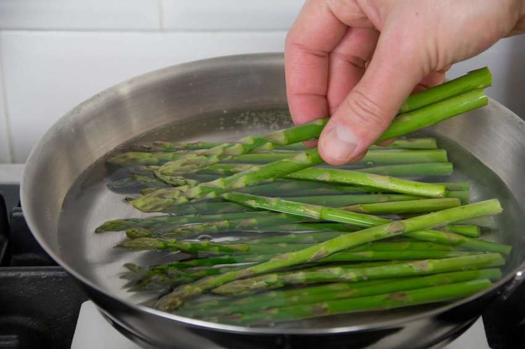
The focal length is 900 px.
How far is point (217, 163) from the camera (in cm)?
52.9
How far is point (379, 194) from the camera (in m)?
0.508
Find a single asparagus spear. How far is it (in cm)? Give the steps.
Position in the image: (331, 248)
Endpoints: (158, 303), (496, 201)
Apparent size = sqrt((496 - 158)^2 + (303 - 201)^2) = 353 px
Actual size: about 18.0 cm
Distance from the camera = focal length * actual size / apparent size = 900 * 18.0 / 353 = 45.9 cm
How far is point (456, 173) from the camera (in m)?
0.526
